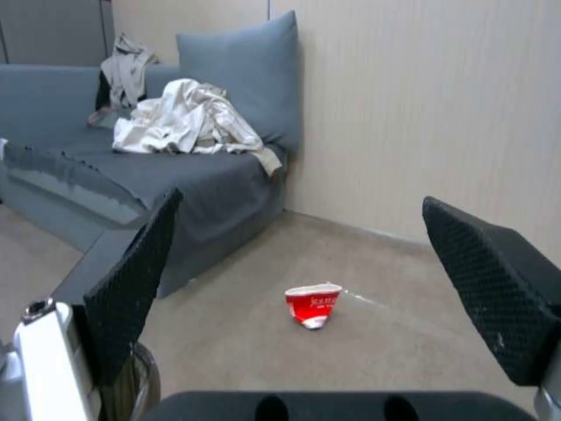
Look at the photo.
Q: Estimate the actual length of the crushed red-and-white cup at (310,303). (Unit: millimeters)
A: About 122 millimeters
